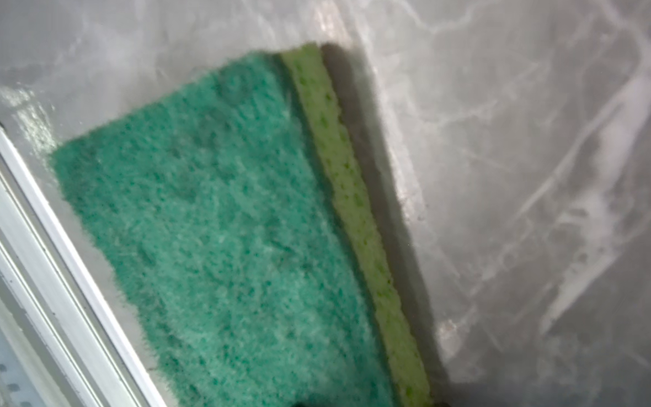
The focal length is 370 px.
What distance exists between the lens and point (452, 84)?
0.070 metres

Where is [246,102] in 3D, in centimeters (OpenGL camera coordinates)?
(-1.4, 1.7, -6.9)

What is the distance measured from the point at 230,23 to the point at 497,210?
7.0cm

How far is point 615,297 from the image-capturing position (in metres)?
0.068

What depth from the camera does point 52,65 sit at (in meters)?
0.120

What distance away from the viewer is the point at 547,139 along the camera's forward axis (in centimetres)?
6.5

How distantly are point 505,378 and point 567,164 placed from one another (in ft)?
0.166

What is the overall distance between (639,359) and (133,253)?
117 millimetres

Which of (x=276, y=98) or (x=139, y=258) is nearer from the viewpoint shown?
(x=276, y=98)

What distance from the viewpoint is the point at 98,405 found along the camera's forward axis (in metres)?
0.188

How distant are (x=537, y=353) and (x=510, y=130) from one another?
1.90 inches

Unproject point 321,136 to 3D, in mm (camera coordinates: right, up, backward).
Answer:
(0, 12, -74)

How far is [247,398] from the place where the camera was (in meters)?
0.098

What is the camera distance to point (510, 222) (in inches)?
2.87

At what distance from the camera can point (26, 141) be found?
0.452 feet

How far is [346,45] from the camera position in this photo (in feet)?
0.253

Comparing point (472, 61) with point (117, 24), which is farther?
point (117, 24)

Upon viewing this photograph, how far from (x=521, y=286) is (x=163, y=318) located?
0.291ft

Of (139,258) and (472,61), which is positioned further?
(139,258)

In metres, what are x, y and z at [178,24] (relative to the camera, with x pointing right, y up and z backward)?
(-0.034, 0.040, -0.095)

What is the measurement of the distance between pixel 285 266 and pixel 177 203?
0.027 meters
